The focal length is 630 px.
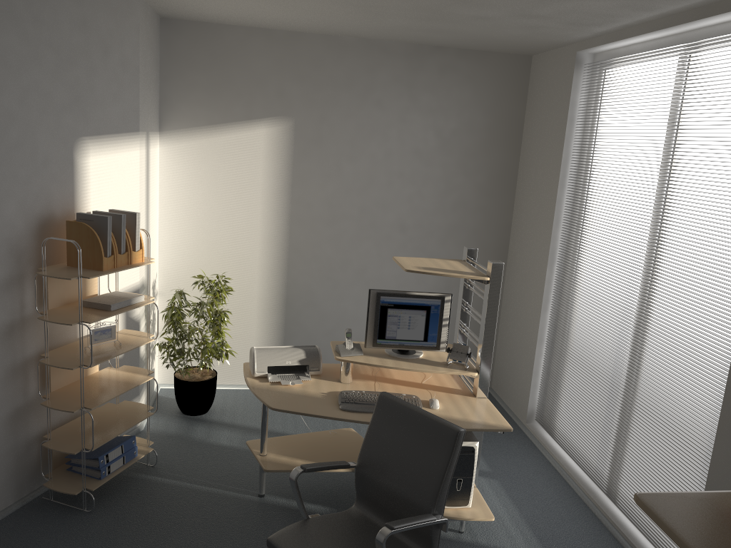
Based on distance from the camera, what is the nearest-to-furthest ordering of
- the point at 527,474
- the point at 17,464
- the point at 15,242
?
1. the point at 15,242
2. the point at 17,464
3. the point at 527,474

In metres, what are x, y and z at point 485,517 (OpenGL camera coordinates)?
(0.69, -1.40, -3.63)

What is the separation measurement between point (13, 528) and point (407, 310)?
8.20 ft

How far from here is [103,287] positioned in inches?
160

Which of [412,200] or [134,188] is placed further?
[412,200]

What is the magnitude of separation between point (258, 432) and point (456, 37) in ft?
10.8

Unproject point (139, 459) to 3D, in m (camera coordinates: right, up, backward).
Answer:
(-1.42, -1.17, -3.99)

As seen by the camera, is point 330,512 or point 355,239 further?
point 355,239

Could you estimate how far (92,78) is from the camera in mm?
3744

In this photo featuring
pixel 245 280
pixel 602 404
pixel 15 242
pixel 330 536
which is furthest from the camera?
pixel 245 280

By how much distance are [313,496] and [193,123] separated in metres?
2.97

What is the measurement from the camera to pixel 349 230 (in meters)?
5.38

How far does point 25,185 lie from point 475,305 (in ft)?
12.2

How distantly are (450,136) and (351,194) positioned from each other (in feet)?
3.18

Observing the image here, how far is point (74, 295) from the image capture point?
3.75 meters

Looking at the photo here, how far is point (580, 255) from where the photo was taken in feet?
14.8

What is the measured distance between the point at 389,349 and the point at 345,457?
71 centimetres

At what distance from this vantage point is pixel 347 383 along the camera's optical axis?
3.88 metres

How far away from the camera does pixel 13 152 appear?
10.8ft

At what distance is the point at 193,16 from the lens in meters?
4.64

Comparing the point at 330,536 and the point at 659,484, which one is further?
the point at 659,484

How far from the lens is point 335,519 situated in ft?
9.36

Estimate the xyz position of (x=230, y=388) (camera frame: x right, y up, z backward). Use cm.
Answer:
(-117, -99, -549)
